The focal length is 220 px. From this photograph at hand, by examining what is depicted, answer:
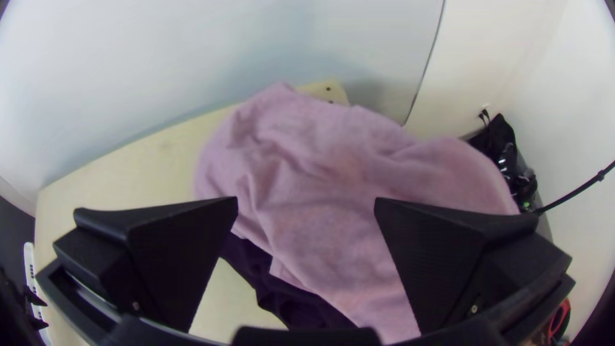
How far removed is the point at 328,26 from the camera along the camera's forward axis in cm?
34.8

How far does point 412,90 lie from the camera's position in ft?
1.883

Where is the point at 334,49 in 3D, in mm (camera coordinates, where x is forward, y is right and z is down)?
(393, 50, -188)

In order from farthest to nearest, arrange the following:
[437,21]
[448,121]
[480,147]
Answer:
[480,147], [448,121], [437,21]

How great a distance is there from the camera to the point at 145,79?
31.0 centimetres

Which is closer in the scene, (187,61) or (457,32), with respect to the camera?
(187,61)

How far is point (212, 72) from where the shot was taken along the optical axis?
14.08 inches

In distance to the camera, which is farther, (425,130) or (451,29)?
(425,130)

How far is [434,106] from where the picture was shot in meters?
0.680

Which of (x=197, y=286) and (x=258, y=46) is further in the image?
(x=258, y=46)

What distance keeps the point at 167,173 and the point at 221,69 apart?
0.204 metres

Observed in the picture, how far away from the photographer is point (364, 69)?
18.11 inches

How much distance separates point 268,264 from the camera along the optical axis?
153mm

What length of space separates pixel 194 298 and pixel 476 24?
27.30 inches

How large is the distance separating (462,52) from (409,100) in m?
0.228

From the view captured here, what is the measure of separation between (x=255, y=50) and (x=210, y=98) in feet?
0.448

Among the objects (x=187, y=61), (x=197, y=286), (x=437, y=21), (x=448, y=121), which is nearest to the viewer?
(x=197, y=286)

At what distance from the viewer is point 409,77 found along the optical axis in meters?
0.520

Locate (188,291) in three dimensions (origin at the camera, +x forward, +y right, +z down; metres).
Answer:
(0.058, -0.043, 0.052)

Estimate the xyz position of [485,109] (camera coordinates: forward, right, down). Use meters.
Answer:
(0.845, 0.907, -0.190)

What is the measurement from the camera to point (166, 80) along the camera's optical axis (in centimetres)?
33.3

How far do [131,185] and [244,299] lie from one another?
0.279 metres

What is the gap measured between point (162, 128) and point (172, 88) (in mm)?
121
